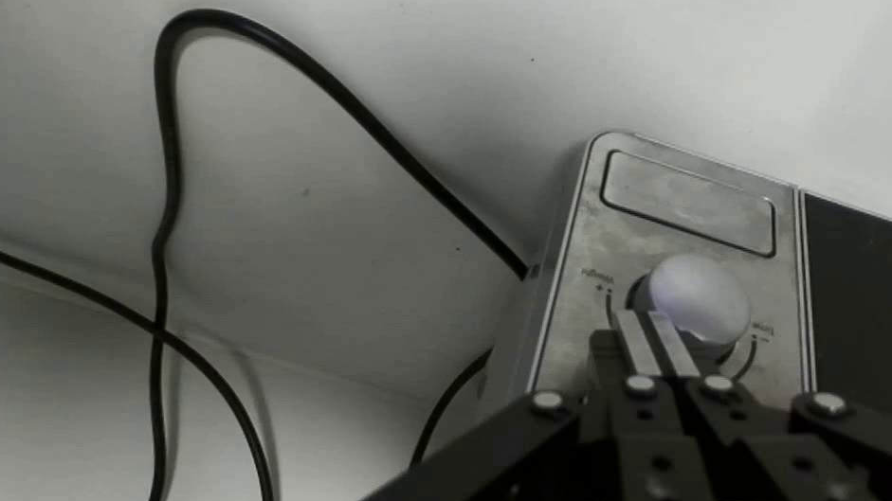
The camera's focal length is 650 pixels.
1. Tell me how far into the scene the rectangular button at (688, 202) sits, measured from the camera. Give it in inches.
8.5 in
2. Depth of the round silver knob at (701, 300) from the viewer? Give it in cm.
17.9 cm
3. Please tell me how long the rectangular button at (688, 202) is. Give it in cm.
6.0 cm
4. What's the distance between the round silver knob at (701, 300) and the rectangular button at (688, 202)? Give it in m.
0.049 m
